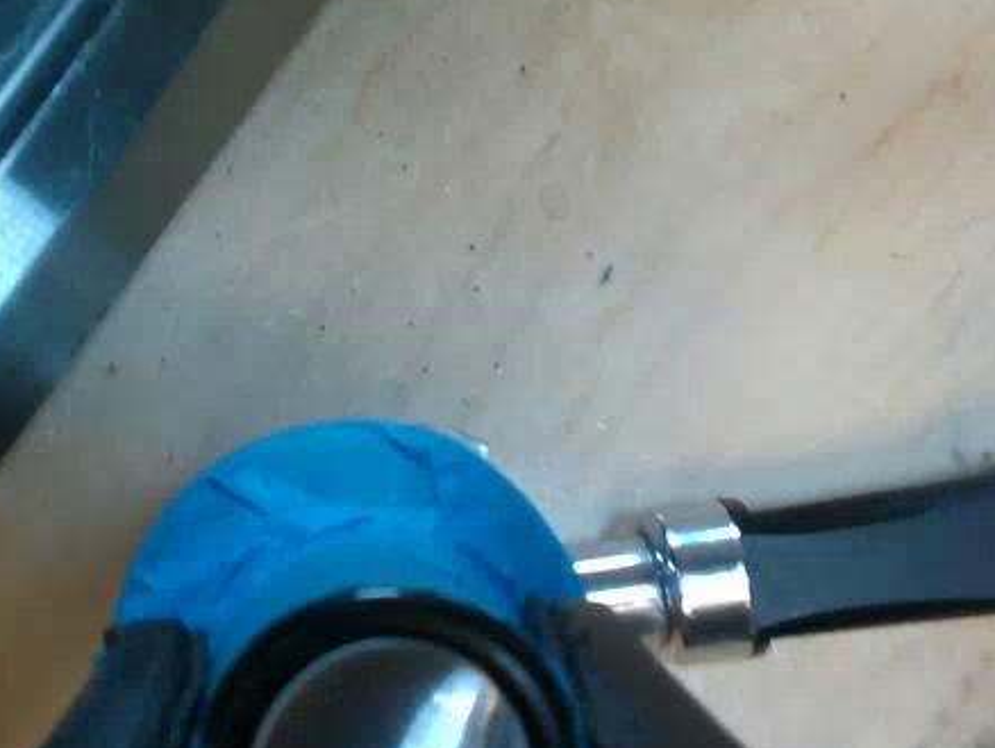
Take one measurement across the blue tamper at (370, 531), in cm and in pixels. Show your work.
Physical span ≈ 4.3 cm
Endpoints: (124, 580), (530, 501)
Span in the image = √((530 − 124)² + (580 − 501)²) = 414 px
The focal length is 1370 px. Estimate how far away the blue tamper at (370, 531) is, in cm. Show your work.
Depth = focal length × physical span ÷ span in the image = 1370 × 4.3 ÷ 414 = 14.2 cm
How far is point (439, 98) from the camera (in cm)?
24.7
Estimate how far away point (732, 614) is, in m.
0.213
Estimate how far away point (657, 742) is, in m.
0.091
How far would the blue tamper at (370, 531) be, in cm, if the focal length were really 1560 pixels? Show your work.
Depth = focal length × physical span ÷ span in the image = 1560 × 4.3 ÷ 414 = 16.2 cm
